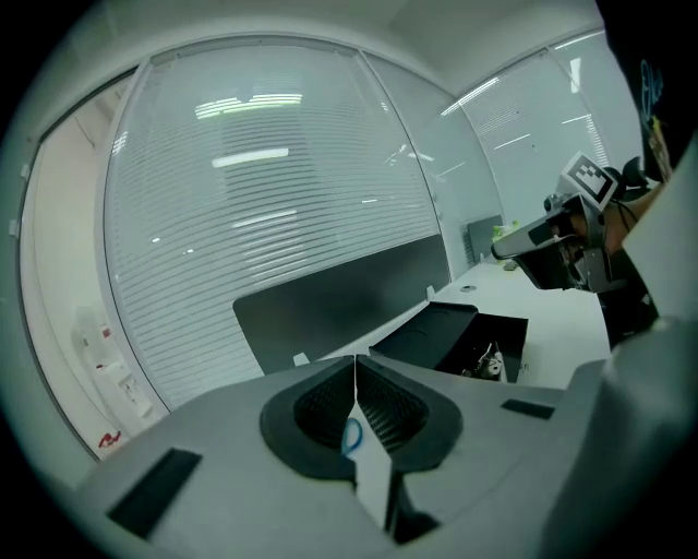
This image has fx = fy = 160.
Along the viewing direction, how far away is the point at (443, 226) (meters)? The z-distance from the camera to the point at (443, 226) is 0.727 m.
i need the depth for the point at (409, 330)
Answer in meters. By my estimate, the point at (409, 330) is 0.361 m from the camera.
How far away does the point at (453, 149) sit from the point where this was shot (meters)? Seen from the camera, the point at (453, 149) lies at a depth of 0.852 m.
What's the z-distance of the point at (245, 135) from the camera (meters)? Looking through the camera, the point at (245, 135) is about 0.366 m away.
I'm checking: the point at (289, 300) further than 0.65 m from the camera? Reply YES or NO. NO.
Need depth of the point at (265, 349) from the camera. Answer in meters. The range from the camera to the point at (265, 349) is 0.371 m.
Tell me the distance from the viewpoint to the point at (336, 171). Answer in meters. The depth of the point at (336, 171) is 0.500 m.
